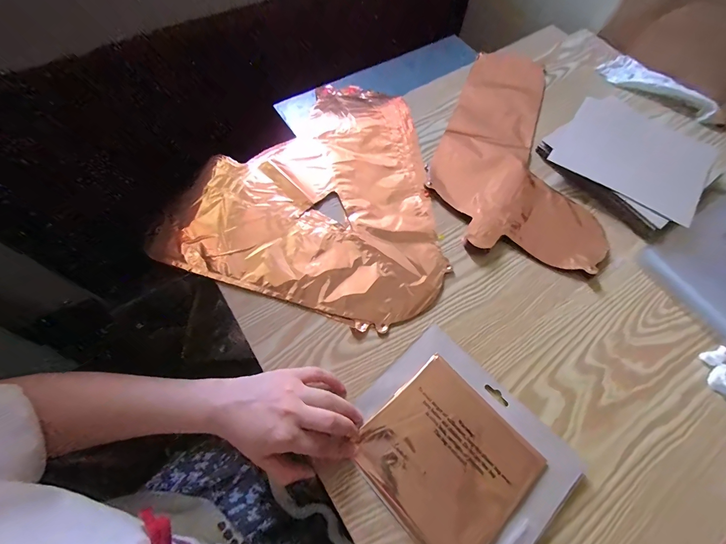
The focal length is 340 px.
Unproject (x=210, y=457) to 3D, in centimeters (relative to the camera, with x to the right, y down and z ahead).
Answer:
(-20.8, 25.2, 45.9)

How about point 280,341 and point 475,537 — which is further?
point 280,341

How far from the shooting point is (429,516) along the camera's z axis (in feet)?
1.00

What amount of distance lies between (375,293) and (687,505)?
14.25 inches

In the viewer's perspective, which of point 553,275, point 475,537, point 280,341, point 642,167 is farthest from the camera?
point 642,167

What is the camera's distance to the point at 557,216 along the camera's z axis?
18.18 inches

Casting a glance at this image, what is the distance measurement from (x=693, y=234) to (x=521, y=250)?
26.3 centimetres

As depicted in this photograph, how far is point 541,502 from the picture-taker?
0.31m

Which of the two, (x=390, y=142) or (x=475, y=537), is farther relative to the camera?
(x=390, y=142)

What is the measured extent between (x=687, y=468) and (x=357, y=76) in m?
0.72

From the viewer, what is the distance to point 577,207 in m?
0.47

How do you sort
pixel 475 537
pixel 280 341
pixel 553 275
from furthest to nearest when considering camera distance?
pixel 553 275 → pixel 280 341 → pixel 475 537

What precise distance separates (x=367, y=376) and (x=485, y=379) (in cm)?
12.7

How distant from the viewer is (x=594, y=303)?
408mm

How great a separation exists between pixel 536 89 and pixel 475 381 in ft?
1.71

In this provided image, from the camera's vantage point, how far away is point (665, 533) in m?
0.31

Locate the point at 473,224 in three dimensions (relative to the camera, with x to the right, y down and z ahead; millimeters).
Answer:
(144, -62, 443)

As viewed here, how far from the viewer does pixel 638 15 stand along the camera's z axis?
0.59 metres

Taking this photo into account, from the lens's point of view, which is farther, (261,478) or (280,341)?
(261,478)

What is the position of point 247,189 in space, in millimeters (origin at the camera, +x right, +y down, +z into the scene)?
(-159, -113, 462)

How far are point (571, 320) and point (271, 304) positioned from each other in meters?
0.35

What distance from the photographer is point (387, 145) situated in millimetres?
509

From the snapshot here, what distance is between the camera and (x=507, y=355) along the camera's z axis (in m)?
0.38
